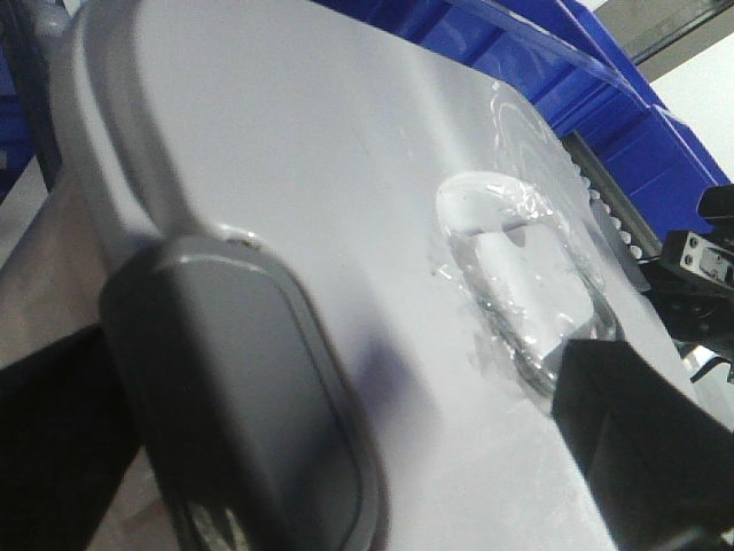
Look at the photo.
<question>Looking from the camera, how much further away is the lid at (345, 172) than point (290, 255)?</question>
<answer>Around 0.033 m.</answer>
<question>Between point (684, 297) and point (523, 347), which is at greater depth?</question>
<answer>Point (684, 297).</answer>
<question>what is distance of point (367, 198) to the camera</question>
<answer>Around 0.151 m.</answer>
<question>So how far away from us is point (45, 525) in this picture?</question>
<answer>Around 0.079 m.</answer>
<question>What's the spatial distance between the lid at (345, 172) and point (290, 255)?</question>
<answer>Around 0.041 m.</answer>
<question>Please report the distance between the lens and point (236, 325).</question>
<answer>Around 0.089 m.</answer>
<question>Point (684, 297) to point (236, 325), how far?</question>
<answer>Around 0.298 m.</answer>
<question>depth of point (235, 521)</question>
<answer>Around 0.077 m.</answer>
